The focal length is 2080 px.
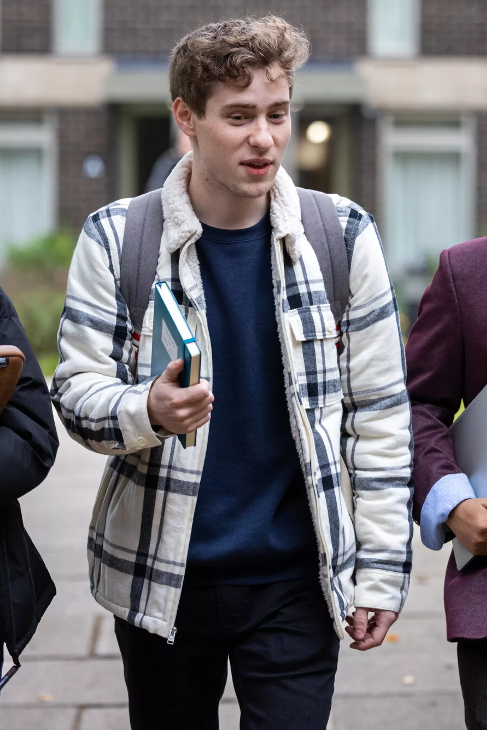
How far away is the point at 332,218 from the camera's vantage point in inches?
196

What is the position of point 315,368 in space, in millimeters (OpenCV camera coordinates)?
(167, 9, 4820)

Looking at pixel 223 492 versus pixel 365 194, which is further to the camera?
pixel 365 194

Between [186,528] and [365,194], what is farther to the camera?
[365,194]

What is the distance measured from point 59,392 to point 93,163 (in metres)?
24.8

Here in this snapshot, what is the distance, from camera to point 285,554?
15.9 feet

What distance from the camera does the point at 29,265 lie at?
2703 cm

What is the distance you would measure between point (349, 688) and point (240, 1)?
21.9 meters

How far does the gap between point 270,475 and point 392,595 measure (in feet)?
1.34

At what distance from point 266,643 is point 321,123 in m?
27.1

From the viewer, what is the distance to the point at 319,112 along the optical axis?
99.5ft

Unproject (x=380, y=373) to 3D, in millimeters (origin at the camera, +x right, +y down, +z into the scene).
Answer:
(324, 21, 4922)

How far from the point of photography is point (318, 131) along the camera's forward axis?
31.8 meters

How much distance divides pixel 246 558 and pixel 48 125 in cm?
2525

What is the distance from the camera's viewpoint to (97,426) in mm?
4539

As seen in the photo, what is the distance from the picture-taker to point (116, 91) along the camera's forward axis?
28391 millimetres

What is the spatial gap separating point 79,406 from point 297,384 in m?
0.51

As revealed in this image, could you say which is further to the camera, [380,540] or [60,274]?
[60,274]

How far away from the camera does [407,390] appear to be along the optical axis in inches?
203

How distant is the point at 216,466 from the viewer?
482cm

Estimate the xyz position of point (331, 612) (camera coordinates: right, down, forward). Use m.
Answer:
(0.20, 0.58, 4.82)
